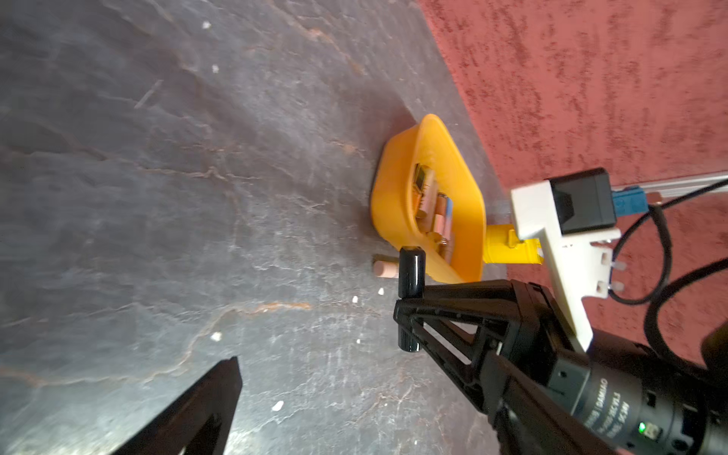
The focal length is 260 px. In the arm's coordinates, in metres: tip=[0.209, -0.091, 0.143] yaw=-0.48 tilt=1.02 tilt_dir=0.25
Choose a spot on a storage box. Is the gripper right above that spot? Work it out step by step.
Storage box: at (393, 189)
Where the gripper would land: (215, 320)
Gap right in the picture ≈ 0.155 m
Gap up in the picture ≈ 0.111 m
Picture right, in the arm's axes = (cos(yaw), sin(yaw)) = (cos(-0.48), sin(-0.48)) = (0.887, -0.462)
Picture up, in the arm's axes = (-sin(yaw), cos(yaw)) = (0.462, 0.887)
Move = gap right × picture right + gap up × picture up = 0.155 × (0.887, -0.462) + 0.111 × (0.462, 0.887) = (0.189, 0.027) m
Goal = tip + move = (0.209, -0.091) + (0.189, 0.027) = (0.398, -0.064) m
Length of the move = √(0.189² + 0.027²) = 0.191 m
Lined up (within 0.02 m)? 0.191 ≥ 0.02, so no
